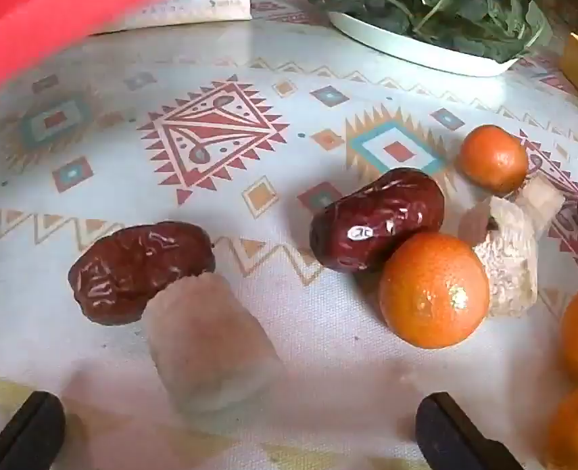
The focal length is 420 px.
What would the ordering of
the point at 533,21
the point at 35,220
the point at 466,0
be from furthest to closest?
the point at 533,21 > the point at 466,0 > the point at 35,220

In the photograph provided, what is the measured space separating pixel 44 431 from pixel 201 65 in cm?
22.1

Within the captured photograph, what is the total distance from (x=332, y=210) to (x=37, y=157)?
0.145 metres

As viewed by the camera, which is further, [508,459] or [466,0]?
[466,0]

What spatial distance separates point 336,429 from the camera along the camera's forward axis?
10.6 centimetres

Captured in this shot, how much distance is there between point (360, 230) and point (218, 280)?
0.044 metres

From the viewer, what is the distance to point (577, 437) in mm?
85

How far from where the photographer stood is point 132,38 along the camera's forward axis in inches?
10.60

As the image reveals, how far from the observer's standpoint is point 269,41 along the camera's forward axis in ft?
0.890

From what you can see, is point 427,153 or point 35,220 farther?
point 427,153

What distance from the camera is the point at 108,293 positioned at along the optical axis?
0.341 feet

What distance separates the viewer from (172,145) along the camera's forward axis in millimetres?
182

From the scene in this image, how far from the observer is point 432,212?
0.128 metres

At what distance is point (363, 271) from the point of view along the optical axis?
0.129m

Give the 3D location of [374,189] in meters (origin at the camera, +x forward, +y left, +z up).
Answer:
(0.128, -0.027, 0.015)

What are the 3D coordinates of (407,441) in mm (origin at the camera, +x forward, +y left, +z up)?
(105, -35, -57)

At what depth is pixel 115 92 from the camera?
0.703 ft

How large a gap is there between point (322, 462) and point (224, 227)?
0.289 feet

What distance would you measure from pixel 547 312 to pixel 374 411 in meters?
0.086

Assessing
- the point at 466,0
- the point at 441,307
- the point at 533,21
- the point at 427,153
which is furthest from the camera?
the point at 533,21

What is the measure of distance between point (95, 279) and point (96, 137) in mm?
109

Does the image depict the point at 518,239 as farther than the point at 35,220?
No

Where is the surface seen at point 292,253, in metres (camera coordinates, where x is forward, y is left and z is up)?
(0.146, -0.001, -0.007)
